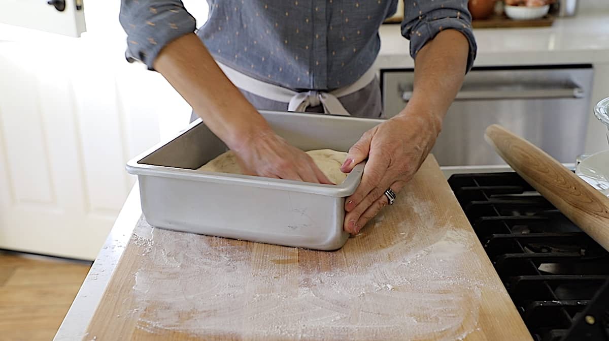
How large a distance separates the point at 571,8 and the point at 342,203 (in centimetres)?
165

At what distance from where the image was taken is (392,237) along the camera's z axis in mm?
754

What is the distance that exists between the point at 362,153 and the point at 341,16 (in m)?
0.30

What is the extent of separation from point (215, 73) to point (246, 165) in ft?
0.42

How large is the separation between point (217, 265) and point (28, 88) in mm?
1610

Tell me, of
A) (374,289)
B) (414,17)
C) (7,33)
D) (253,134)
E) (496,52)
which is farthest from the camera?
(7,33)

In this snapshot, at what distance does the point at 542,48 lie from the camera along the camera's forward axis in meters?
1.56

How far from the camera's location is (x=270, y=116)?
94 centimetres

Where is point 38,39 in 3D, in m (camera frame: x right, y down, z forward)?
(-0.85, -0.42, 1.97)

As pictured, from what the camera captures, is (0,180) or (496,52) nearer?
(496,52)

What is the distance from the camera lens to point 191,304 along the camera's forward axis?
621mm

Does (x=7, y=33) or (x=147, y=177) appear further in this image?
(x=7, y=33)

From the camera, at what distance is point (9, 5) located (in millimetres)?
1691

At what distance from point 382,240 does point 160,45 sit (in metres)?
0.38

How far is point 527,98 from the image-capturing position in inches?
62.3

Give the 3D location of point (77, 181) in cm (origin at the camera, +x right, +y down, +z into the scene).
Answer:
(-78, 4, 213)

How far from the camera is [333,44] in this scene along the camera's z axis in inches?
38.9

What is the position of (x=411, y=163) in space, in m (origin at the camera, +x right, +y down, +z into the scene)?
(0.14, -0.01, 0.81)

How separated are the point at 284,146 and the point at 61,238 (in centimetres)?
171

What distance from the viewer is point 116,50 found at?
6.28 feet

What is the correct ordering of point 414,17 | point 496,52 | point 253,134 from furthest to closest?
1. point 496,52
2. point 414,17
3. point 253,134

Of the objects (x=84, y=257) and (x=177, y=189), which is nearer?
(x=177, y=189)

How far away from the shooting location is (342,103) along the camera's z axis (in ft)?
3.43
